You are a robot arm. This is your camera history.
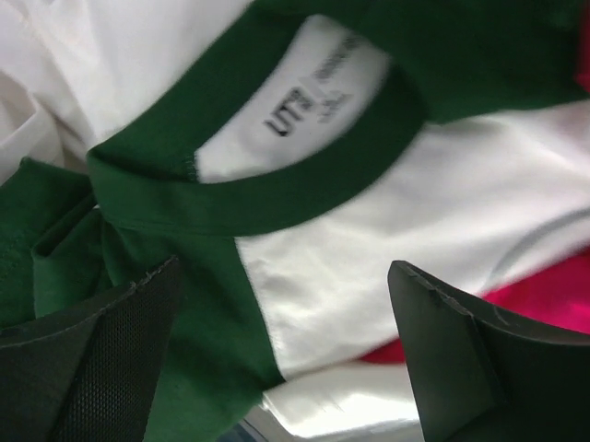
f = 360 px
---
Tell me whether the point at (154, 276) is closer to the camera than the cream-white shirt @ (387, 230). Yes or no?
yes

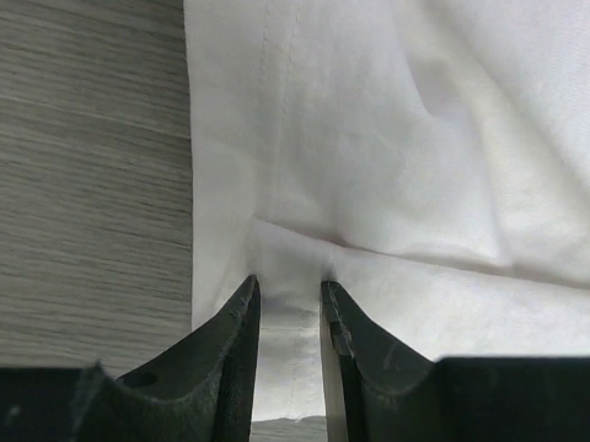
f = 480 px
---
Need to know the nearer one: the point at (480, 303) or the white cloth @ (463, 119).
Should be the white cloth @ (463, 119).

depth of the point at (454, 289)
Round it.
It's about 16 cm away.

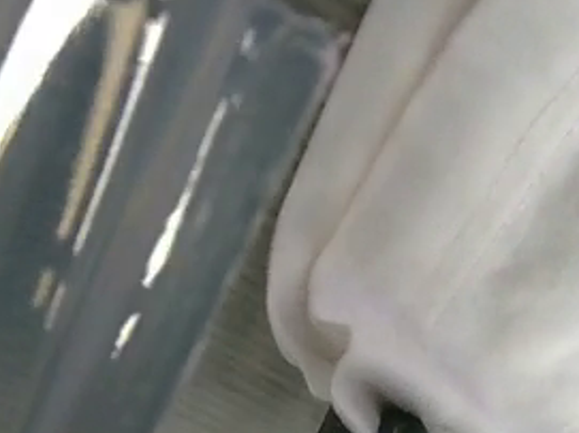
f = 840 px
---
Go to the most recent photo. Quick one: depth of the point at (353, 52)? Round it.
Somewhere near 14 cm.

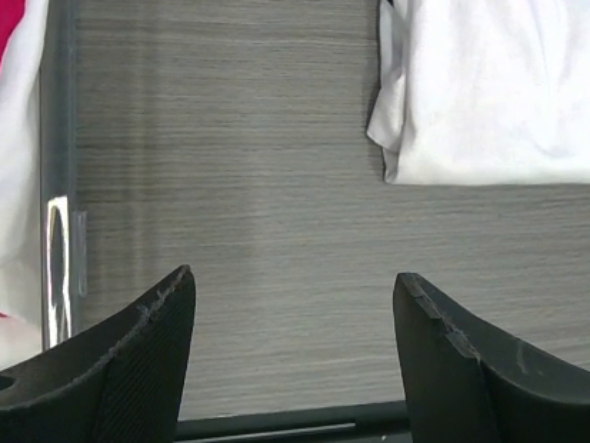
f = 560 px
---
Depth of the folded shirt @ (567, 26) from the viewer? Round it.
Looks like 33 cm.

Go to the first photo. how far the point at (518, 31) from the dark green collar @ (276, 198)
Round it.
My estimate is 11 cm.

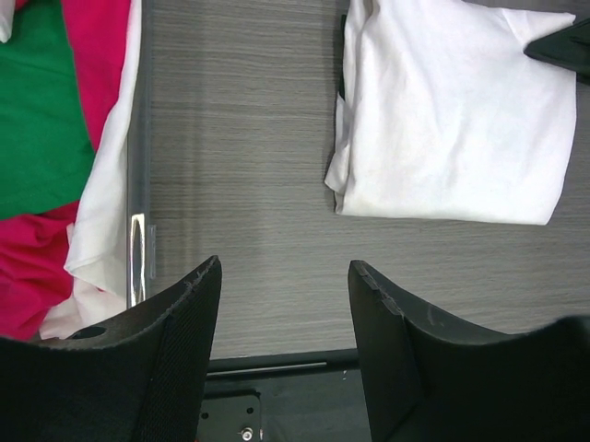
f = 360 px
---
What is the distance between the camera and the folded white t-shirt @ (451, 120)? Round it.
33 cm from the camera.

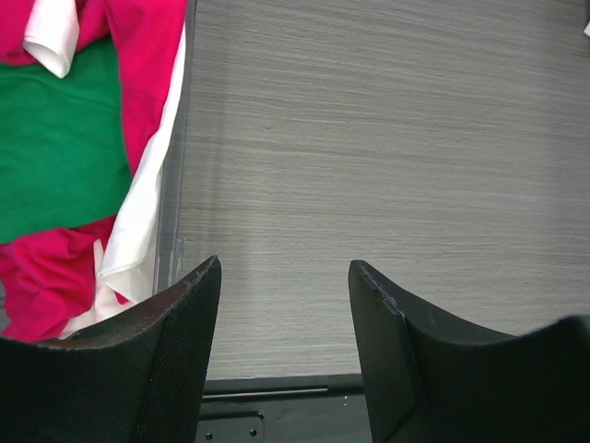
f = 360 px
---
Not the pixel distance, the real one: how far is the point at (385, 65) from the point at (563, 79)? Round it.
I get 25 cm.

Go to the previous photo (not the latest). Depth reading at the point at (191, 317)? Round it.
The camera is 10 cm from the point at (191, 317).

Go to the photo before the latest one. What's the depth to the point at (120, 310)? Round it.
Approximately 28 cm.

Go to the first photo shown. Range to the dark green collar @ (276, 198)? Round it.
Close to 16 cm.

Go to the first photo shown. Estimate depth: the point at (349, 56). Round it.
The point at (349, 56) sits about 14 cm away.

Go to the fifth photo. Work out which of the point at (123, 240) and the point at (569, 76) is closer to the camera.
The point at (123, 240) is closer to the camera.

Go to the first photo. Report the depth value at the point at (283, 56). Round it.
Maybe 14 cm.

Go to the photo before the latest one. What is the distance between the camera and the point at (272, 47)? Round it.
Maybe 33 cm.

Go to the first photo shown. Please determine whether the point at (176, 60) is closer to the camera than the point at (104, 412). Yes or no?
no

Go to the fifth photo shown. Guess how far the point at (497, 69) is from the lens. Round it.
The depth is 34 cm.

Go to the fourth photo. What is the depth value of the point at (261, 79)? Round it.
Roughly 33 cm from the viewpoint.

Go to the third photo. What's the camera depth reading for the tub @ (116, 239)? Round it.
15 cm or so.

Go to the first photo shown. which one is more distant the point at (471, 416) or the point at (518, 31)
The more distant is the point at (518, 31).

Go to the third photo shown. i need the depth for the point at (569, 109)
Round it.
14 cm or so.

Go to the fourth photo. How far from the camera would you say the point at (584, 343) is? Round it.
Estimated at 38 cm.

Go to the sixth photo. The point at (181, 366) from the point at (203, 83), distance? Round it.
Roughly 32 cm in a straight line.

